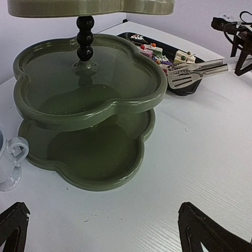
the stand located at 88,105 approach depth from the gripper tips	13.6 centimeters.
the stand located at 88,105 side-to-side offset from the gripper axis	Left: 1.8 centimeters.
